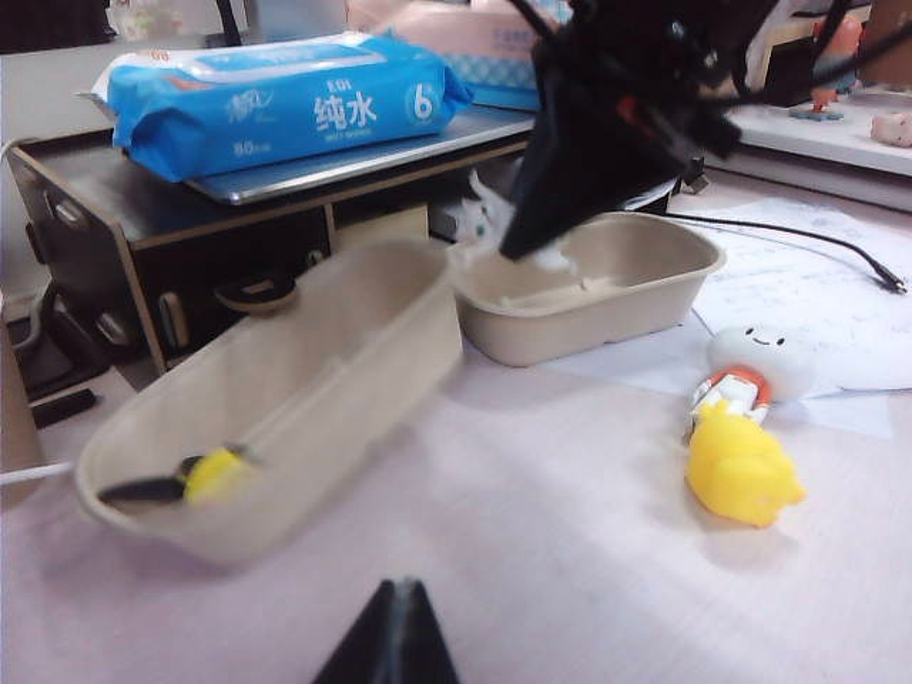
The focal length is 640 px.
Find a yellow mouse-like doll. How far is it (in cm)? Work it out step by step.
Pixel: (743, 476)
Endpoints: (702, 502), (769, 435)
Apparent span = √((769 - 702)² + (502 - 435)²) = 95 px
Real span ≈ 4.2 cm
Distance = focal length · real span / apparent span = 640 · 4.2 / 95 = 28.3 cm
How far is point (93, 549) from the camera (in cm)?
28.1
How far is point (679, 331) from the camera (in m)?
0.429
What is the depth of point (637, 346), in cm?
41.4
